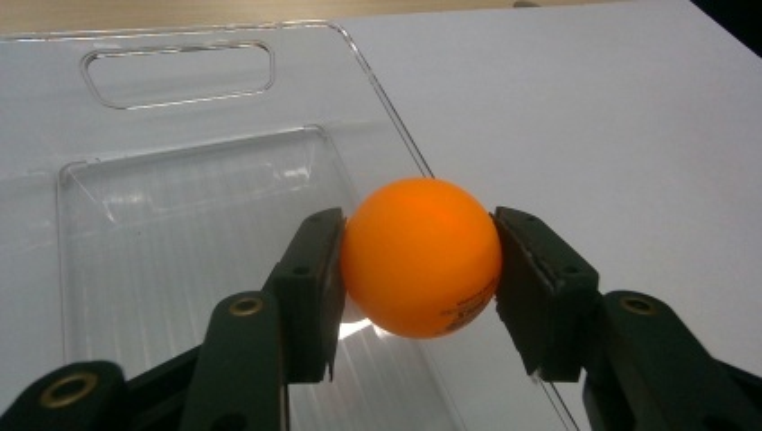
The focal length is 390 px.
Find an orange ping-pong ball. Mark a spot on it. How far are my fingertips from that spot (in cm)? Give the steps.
Where the fingertips would meet: at (414, 241), depth ≈ 11.4 cm
Orange ping-pong ball: at (421, 255), depth ≈ 7.8 cm
Ahead = object depth - fingertip depth = 7.8 - 11.4 = -3.6 cm
Right of the fingertips ≈ -0.2 cm
Down from the fingertips ≈ 0.1 cm
Total distance = sqrt(ahead^2 + right^2 + down^2) = sqrt((-3.6)^2 + (-0.2)^2 + 0.1^2) = 3.6 cm
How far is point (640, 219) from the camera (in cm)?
28.7
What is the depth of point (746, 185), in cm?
33.6
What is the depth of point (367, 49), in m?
0.320
